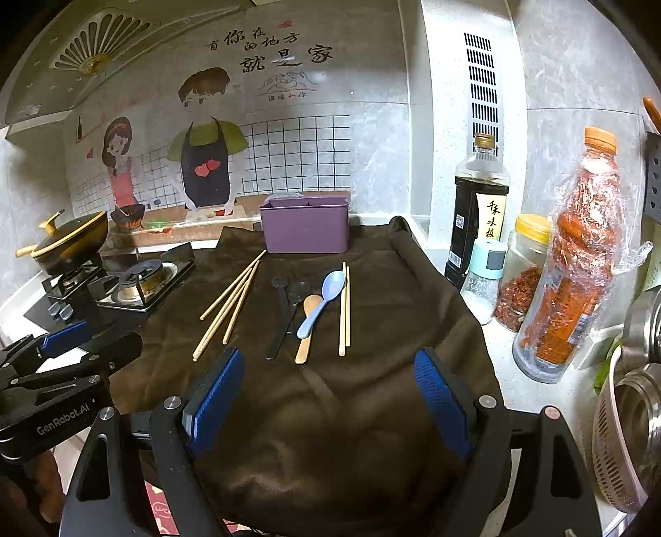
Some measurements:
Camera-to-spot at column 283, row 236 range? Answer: Somewhere near 0.527 metres.
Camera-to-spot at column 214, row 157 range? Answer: Somewhere near 0.581 metres.
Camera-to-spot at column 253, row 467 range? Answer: Somewhere near 0.166 metres.
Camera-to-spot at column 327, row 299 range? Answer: Somewhere near 0.389 metres.
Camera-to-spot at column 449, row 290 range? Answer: Somewhere near 0.328 metres.
